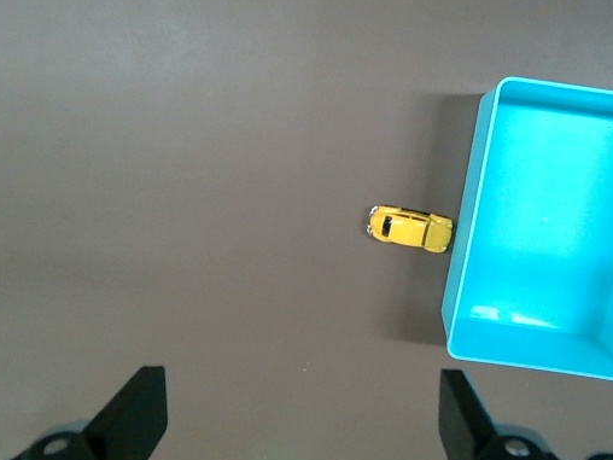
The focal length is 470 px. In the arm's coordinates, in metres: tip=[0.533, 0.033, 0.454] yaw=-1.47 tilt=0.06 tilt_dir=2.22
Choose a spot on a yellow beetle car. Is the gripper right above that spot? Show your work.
Yellow beetle car: at (392, 225)
Going straight down, the gripper lands at: (344, 203)
Error right in the image: about 0.061 m
Error up in the image: about -0.024 m
Image right, in the arm's axes = (cos(yaw), sin(yaw)) = (cos(-1.47), sin(-1.47)) = (0.101, -0.995)
Image up, in the arm's axes = (-sin(yaw), cos(yaw)) = (0.995, 0.101)
Move = error right * image right + error up * image up = 0.061 * (0.101, -0.995) + (-0.024) * (0.995, 0.101) = (-0.018, -0.063) m
Target = tip + move = (0.533, 0.033) + (-0.018, -0.063) = (0.515, -0.030) m
Distance to move = sqrt((-0.018)^2 + (-0.063)^2) = 0.066 m
Lined up (within 0.02 m)? 0.066 >= 0.02, so no
